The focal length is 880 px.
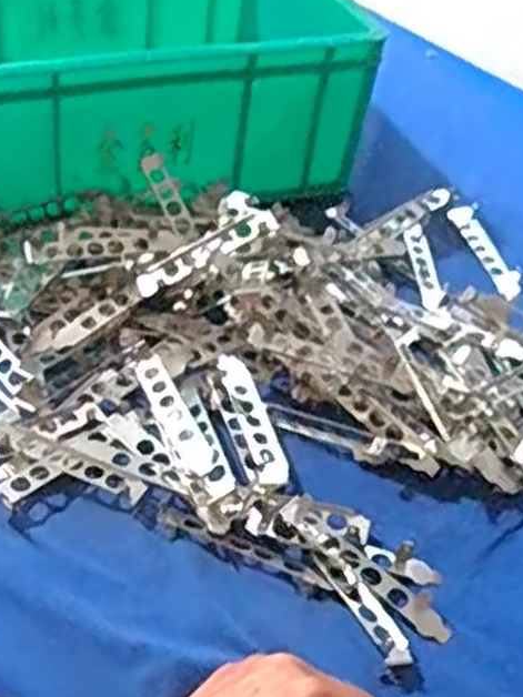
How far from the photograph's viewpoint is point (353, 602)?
0.505 m

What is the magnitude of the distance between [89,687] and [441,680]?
0.191 m

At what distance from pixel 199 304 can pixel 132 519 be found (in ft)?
0.686

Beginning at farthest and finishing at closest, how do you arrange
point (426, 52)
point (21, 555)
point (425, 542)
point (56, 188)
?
1. point (426, 52)
2. point (56, 188)
3. point (425, 542)
4. point (21, 555)

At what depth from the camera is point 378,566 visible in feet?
1.730

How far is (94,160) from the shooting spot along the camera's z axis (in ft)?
2.510

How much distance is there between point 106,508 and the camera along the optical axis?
538 millimetres

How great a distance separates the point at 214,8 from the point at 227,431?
0.587 m

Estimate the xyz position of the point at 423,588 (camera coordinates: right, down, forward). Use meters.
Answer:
(0.096, 0.143, 0.525)

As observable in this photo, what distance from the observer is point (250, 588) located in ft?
1.664

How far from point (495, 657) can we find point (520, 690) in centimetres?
2.2

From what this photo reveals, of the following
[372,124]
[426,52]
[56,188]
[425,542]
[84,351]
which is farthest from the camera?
[426,52]

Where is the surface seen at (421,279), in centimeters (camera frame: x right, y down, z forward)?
(12.9, -5.4, 76.8)

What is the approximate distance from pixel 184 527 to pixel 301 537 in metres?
0.071

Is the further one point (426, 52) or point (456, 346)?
point (426, 52)

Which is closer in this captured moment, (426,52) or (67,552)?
(67,552)

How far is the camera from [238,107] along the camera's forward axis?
0.782 meters

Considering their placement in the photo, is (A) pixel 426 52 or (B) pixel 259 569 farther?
(A) pixel 426 52

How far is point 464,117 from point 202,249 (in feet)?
1.591

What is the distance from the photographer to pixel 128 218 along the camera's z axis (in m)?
0.712

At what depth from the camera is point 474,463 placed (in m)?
0.592

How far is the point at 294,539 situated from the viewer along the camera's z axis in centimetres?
53.5

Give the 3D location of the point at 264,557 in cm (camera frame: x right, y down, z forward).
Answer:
(0.3, 12.6, 52.5)
